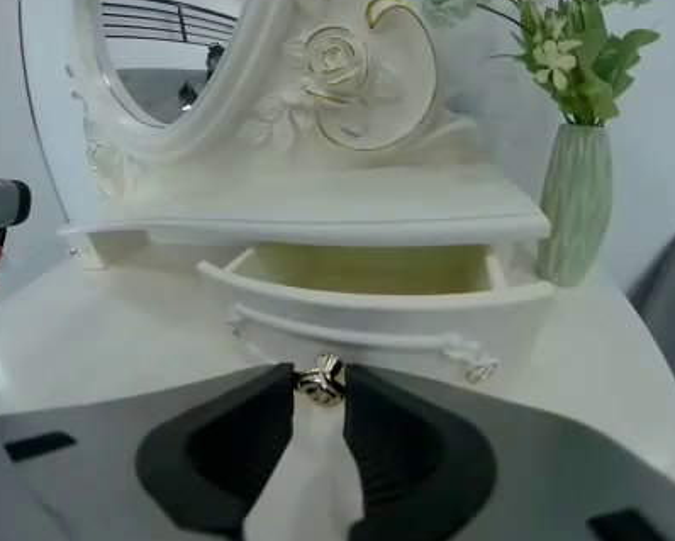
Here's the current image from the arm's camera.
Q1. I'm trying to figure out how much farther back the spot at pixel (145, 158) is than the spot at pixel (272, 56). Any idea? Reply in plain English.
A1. Roughly 11.9 centimetres.

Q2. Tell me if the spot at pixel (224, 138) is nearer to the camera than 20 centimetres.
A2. Nope

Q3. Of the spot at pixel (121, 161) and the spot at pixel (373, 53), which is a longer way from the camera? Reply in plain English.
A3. The spot at pixel (121, 161), it's more distant.

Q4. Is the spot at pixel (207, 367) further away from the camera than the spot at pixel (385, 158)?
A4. Nope

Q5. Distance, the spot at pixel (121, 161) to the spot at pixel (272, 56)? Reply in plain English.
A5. That's roughly 37.5 centimetres.

